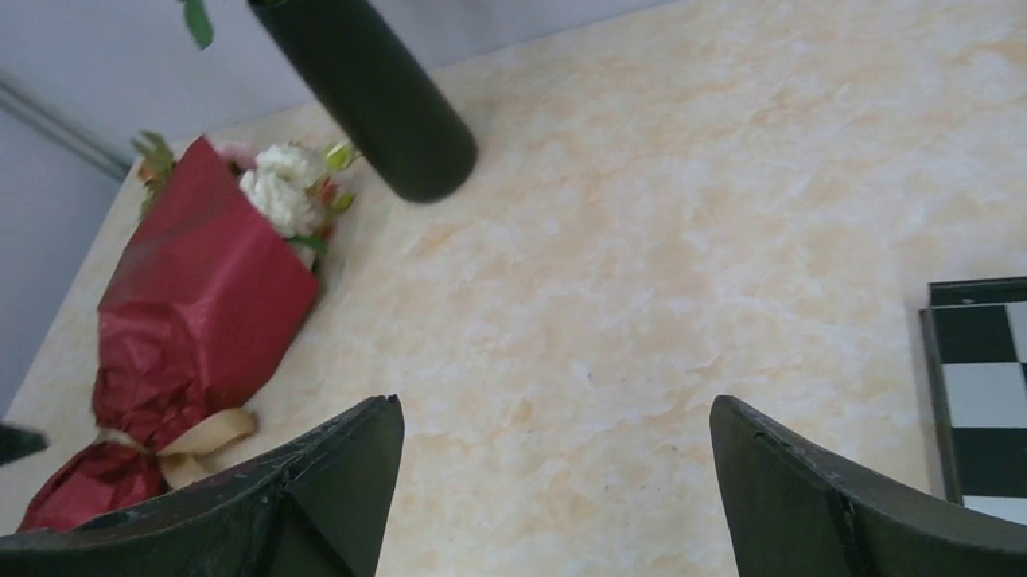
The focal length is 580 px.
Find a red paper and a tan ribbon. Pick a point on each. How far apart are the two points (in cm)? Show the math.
Red paper: pixel (211, 288), depth ≈ 49.7 cm
Tan ribbon: pixel (232, 424), depth ≈ 50.7 cm
Gap in the image plane ≈ 11.9 cm
Depth gap = 50.7 - 49.7 = 1.0 cm
Distance = √(gap in the image plane² + depth gap²) = √(11.9² + 1.0²) = 11.9 cm
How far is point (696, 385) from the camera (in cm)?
40.4
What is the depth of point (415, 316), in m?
0.521
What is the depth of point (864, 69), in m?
0.468
